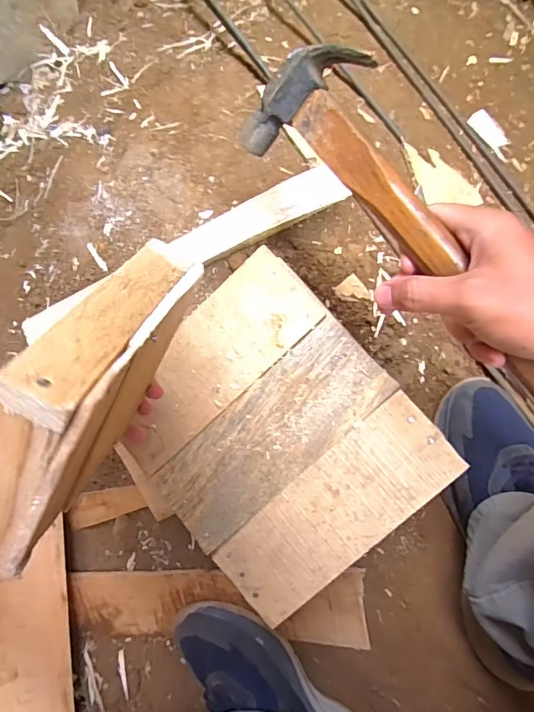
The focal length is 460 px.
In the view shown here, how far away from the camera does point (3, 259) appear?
61.3 cm

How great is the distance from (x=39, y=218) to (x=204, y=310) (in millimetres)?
309

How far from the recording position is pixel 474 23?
0.59 m

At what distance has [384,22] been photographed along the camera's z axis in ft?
1.95

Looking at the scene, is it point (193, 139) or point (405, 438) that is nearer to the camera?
point (405, 438)

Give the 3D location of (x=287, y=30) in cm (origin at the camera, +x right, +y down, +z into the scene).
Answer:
(2.7, -43.7, 61.4)

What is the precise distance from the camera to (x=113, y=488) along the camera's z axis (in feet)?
1.92

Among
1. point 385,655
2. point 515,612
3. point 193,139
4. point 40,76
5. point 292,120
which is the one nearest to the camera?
point 292,120

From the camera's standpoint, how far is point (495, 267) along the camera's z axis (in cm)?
25.0

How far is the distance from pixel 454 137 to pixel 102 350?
0.54 metres

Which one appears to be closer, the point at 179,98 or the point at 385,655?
the point at 385,655

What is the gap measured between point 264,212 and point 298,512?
297 mm

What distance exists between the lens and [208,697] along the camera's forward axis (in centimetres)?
51.8

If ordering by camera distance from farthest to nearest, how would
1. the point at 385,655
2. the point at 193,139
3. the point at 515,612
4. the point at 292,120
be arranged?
1. the point at 193,139
2. the point at 385,655
3. the point at 515,612
4. the point at 292,120

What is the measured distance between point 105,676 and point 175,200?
59.6 centimetres

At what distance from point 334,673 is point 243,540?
237 mm

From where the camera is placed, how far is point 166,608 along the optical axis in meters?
0.56

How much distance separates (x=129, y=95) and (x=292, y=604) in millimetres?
626

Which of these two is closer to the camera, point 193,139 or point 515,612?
point 515,612

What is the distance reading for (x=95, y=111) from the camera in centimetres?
60.1

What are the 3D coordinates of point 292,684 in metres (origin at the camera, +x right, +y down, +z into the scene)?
(0.028, 0.367, 0.514)

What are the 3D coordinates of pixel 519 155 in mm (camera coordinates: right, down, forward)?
(313, -248, 563)

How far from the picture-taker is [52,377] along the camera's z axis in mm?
185
